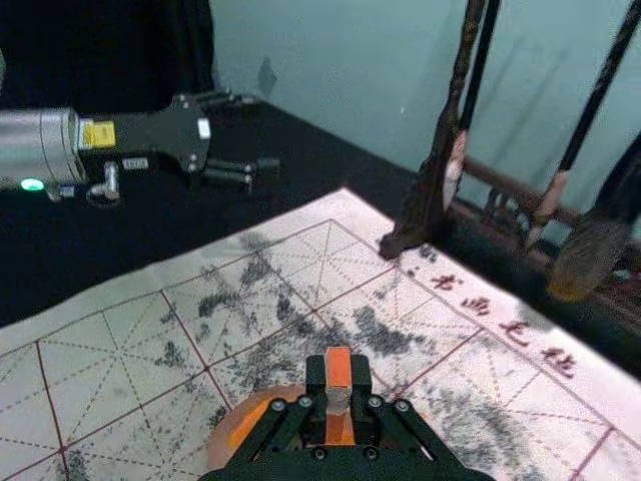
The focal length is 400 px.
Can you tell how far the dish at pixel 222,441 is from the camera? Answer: Looks like 0.238 metres.
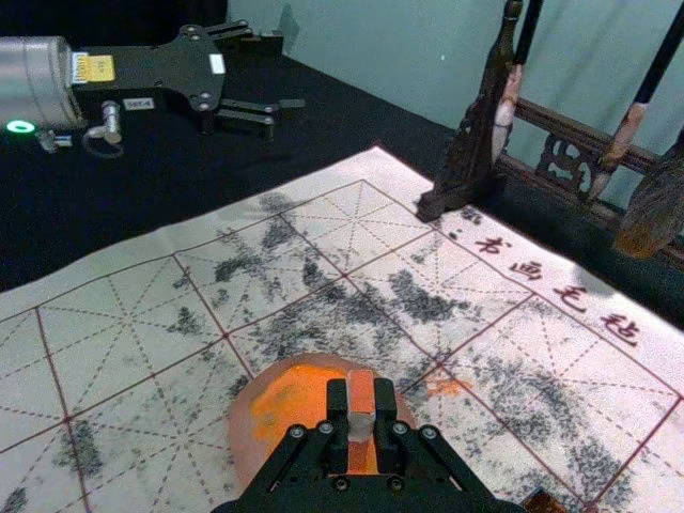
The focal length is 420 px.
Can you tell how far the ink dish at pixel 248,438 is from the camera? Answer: Looks like 0.215 metres.
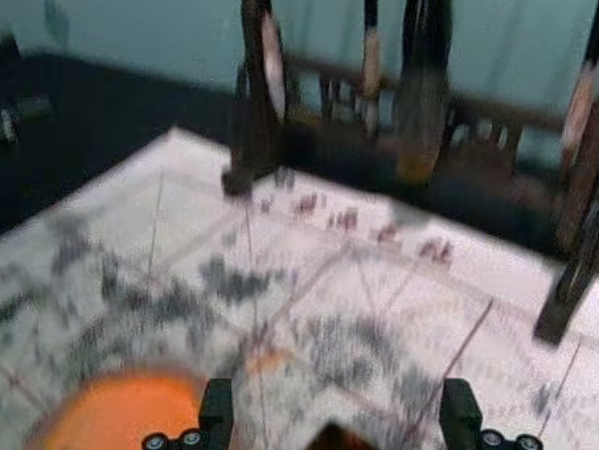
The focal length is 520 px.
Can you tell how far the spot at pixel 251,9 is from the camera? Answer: Looks like 0.353 metres.
